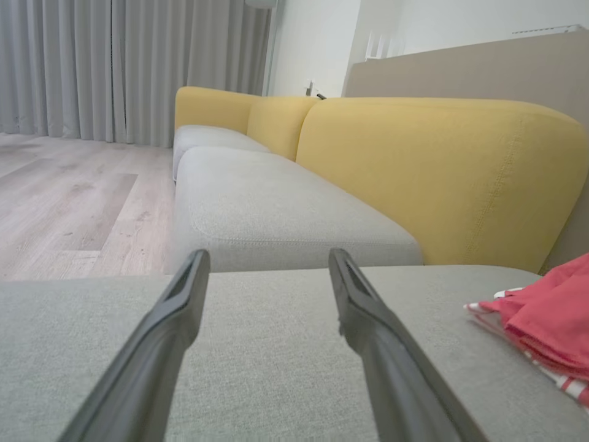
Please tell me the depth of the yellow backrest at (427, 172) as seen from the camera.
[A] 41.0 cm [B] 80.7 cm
B
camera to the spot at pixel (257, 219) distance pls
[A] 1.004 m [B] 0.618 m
B
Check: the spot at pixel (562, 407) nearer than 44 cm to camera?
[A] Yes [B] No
A
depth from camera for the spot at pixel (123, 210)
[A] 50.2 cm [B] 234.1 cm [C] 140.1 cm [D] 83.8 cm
C
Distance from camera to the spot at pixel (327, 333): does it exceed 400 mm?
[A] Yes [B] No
B
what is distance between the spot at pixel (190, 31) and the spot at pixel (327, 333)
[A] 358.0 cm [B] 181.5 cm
A
